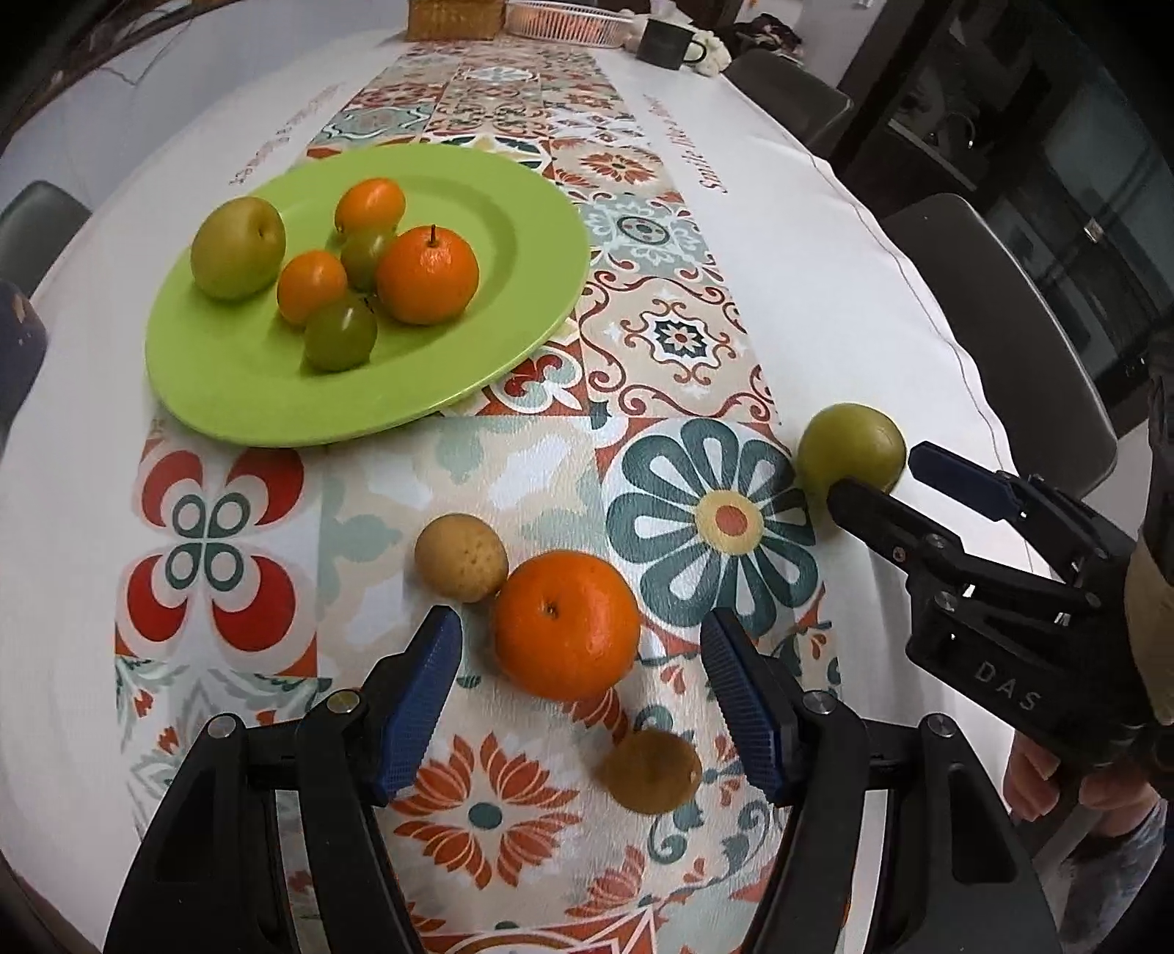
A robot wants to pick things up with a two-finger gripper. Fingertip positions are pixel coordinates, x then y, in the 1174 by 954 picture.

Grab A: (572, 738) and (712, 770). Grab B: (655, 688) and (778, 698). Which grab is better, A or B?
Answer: A

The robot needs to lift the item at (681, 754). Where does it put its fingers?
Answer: [[601, 831], [680, 702]]

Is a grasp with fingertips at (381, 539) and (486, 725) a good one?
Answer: No

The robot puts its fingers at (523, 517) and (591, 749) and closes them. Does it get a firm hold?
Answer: Yes

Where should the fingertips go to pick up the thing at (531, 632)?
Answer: [[504, 543], [614, 721]]

